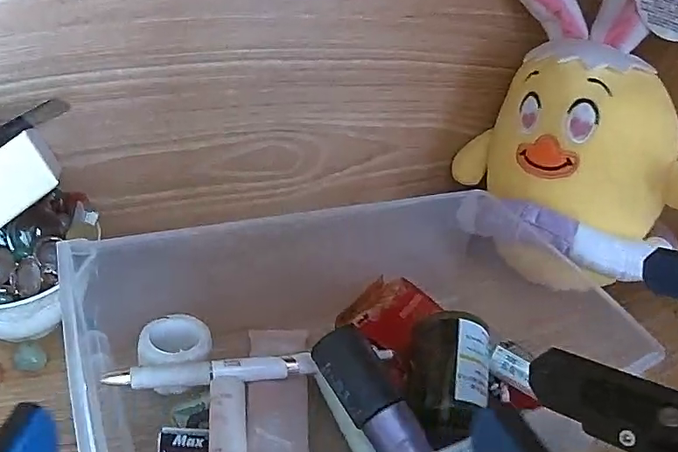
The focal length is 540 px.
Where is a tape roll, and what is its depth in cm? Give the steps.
Pixel: (175, 338)
Edges: (137, 342), (210, 336)
Size in the image = sqrt((210 - 137)**2 + (342 - 336)**2) = 73 px
Real size ~ 3.7 cm
Depth = focal length * real size / size in the image = 540 * 3.7 / 73 = 27.4 cm
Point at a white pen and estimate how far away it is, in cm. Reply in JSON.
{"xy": [223, 371], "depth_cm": 24.7}
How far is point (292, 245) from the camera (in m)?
0.288
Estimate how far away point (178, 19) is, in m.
0.296
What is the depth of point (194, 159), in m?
0.351
